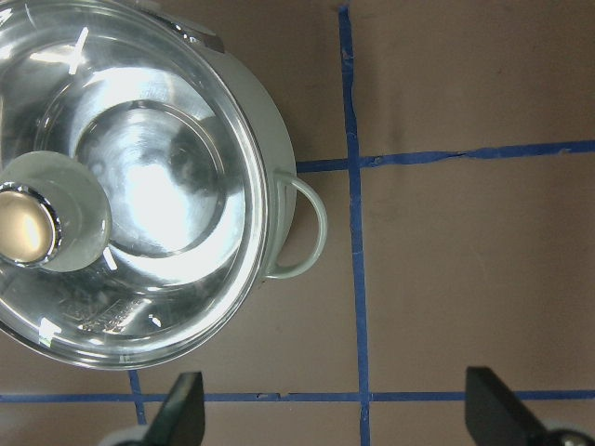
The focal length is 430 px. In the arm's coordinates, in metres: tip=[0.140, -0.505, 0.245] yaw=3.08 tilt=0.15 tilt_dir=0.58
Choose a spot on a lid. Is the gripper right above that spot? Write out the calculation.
Lid: pixel (104, 88)
Spot straight below the gripper: (344, 238)
Error right in the picture ≈ -0.176 m
Error up in the picture ≈ 0.130 m
Picture right, in the arm's axes = (cos(yaw), sin(yaw)) = (cos(3.08), sin(3.08)) = (-0.998, 0.062)
Picture up, in the arm's axes = (-sin(yaw), cos(yaw)) = (-0.062, -0.998)
Move = error right * picture right + error up * picture up = -0.176 * (-0.998, 0.062) + 0.130 * (-0.062, -0.998) = (0.168, -0.141) m
New position = tip + move = (0.140, -0.505) + (0.168, -0.141) = (0.308, -0.646) m
Length of the move = sqrt(0.168^2 + (-0.141)^2) = 0.219 m
Lined up (within 0.02 m)? 0.219 >= 0.02, so no
